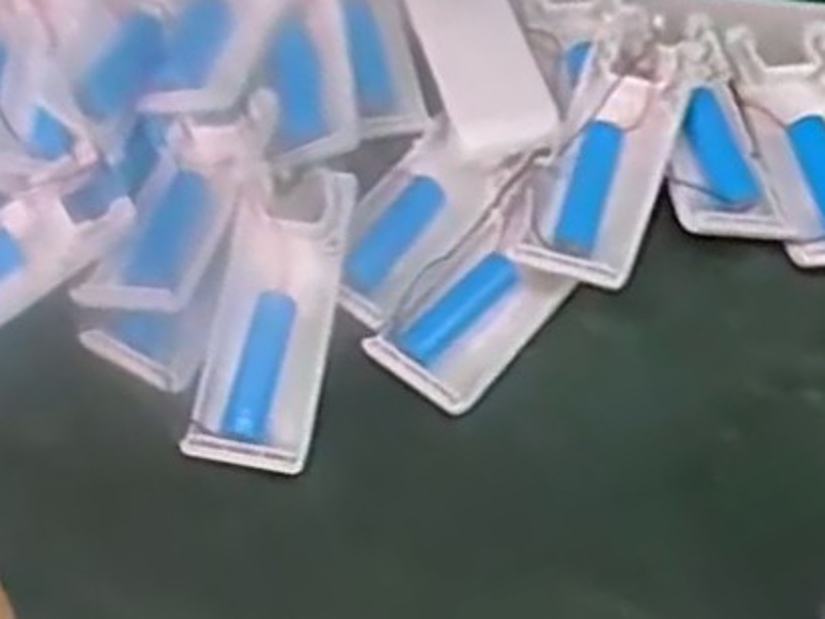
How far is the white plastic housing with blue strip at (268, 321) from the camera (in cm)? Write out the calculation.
Endpoints: (310, 169), (244, 468)
True size ≈ 10.3 cm
Apparent size = √((310 - 244)² + (468 - 169)²) = 306 px
Focal length ≈ 1260 px
Distance = focal length × true size / apparent size = 1260 × 10.3 / 306 = 42.4 cm
